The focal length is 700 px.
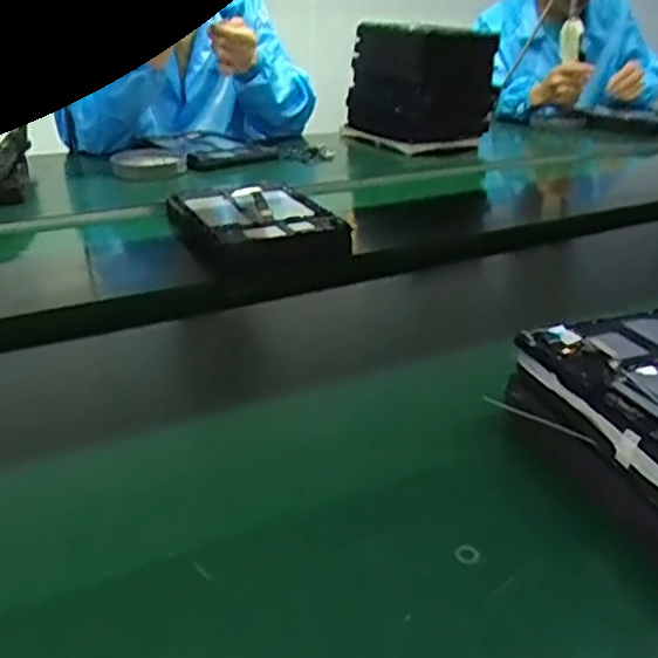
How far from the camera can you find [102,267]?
123.0 cm

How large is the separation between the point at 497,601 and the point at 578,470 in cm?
10.3

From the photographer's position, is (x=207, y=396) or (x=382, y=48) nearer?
(x=382, y=48)

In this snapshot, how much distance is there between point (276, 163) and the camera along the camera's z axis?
1127 millimetres

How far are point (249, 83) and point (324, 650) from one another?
3.493 ft

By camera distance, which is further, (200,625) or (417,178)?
(417,178)

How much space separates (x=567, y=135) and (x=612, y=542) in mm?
1193

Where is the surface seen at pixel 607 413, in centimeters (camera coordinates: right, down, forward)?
(14.2, 4.3, 35.6)

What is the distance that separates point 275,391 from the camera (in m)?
1.324

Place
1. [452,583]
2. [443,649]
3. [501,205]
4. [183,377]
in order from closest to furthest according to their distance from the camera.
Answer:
[443,649] → [452,583] → [183,377] → [501,205]

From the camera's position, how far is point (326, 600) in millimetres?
316

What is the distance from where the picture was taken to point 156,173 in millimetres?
1067

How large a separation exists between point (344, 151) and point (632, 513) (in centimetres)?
104.4

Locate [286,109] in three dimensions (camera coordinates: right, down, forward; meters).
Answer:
(-0.076, -0.392, 1.249)

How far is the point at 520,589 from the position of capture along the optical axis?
322 millimetres

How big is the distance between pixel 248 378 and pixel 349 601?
1.006 meters

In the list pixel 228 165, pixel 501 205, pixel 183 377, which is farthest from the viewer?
pixel 501 205

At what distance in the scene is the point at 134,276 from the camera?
48.77 inches

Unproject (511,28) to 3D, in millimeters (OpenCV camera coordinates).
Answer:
(384, -633, 1475)

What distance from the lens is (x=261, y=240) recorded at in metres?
0.732

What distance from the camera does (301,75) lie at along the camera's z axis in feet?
4.048

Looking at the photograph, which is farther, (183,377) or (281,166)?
(183,377)

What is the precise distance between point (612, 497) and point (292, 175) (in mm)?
839
